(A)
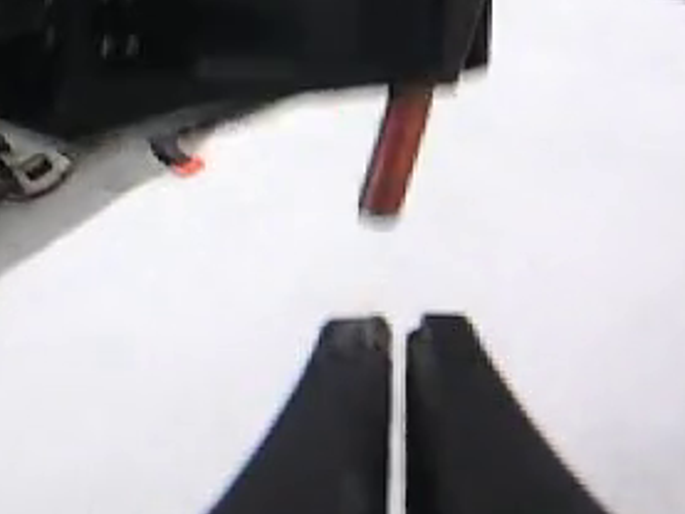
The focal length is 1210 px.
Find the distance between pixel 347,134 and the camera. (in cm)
76.0 centimeters
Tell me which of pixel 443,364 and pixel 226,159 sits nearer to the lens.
pixel 443,364
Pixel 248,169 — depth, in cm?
76.9 centimeters
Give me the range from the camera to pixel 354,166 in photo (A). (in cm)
72.8 centimeters
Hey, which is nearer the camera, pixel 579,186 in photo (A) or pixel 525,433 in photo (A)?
pixel 525,433 in photo (A)
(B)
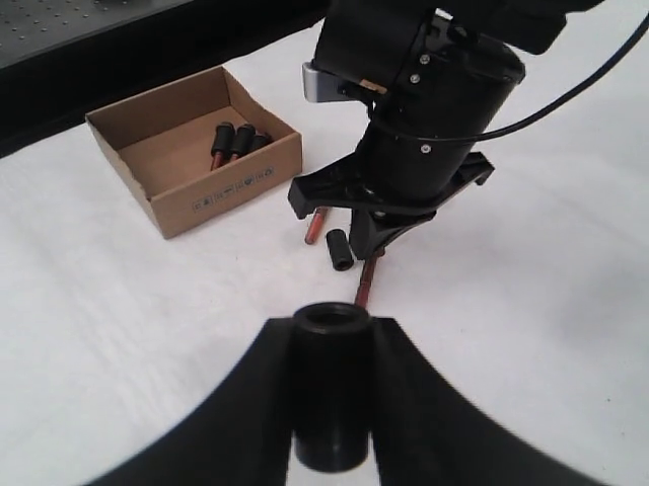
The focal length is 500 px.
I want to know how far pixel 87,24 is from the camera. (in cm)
56.0 centimeters
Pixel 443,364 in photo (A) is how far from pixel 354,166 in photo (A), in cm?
62.4 centimeters
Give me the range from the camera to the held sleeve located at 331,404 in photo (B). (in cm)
10.3 centimeters
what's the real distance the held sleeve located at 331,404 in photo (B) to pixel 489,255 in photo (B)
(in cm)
35.3 centimeters
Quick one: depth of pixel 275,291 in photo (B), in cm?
40.4 centimeters
